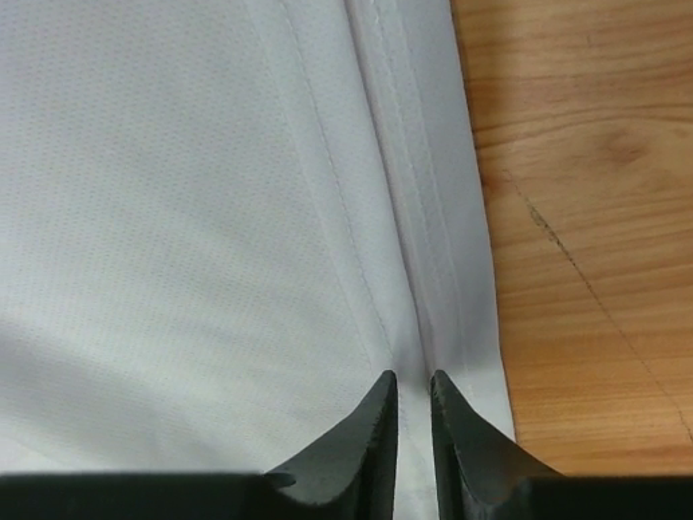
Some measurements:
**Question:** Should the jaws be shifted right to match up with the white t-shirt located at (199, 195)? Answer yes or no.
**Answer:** No

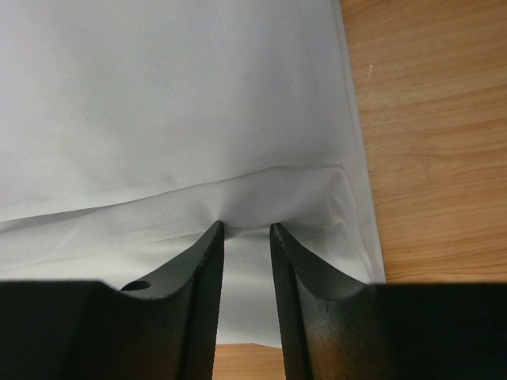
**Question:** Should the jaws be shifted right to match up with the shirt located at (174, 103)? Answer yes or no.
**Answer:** No

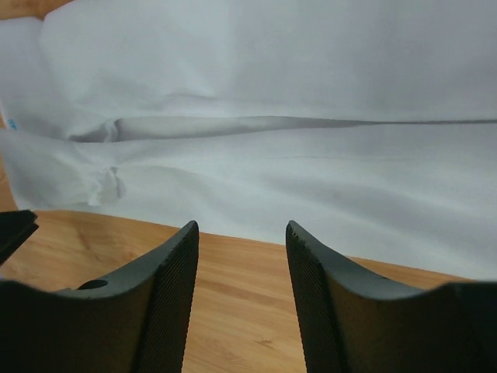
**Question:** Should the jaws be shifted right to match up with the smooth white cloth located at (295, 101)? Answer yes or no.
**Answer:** Yes

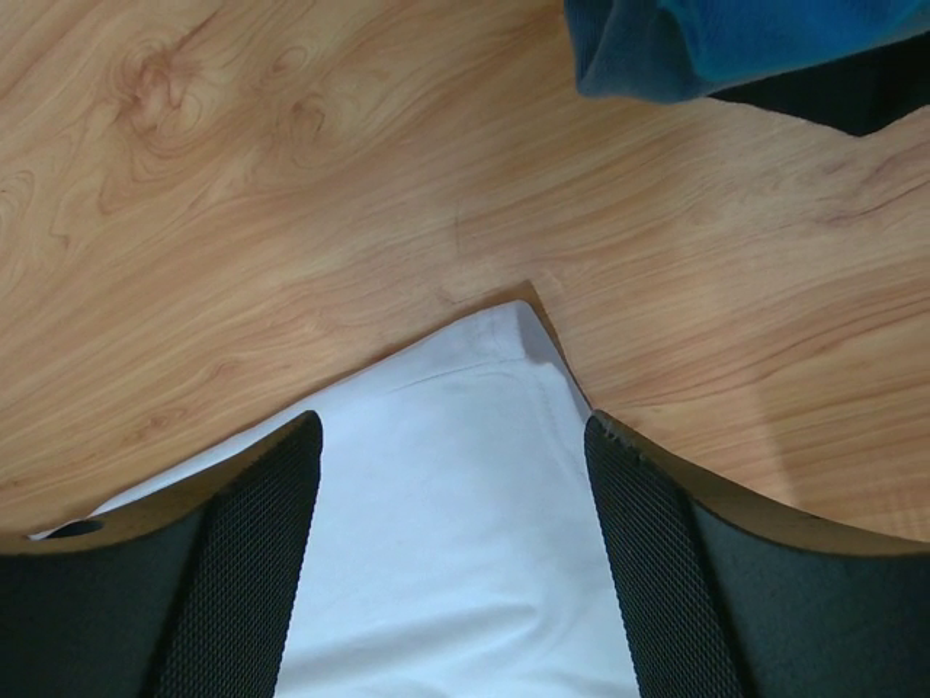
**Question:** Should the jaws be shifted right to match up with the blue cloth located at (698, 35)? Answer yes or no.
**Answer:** Yes

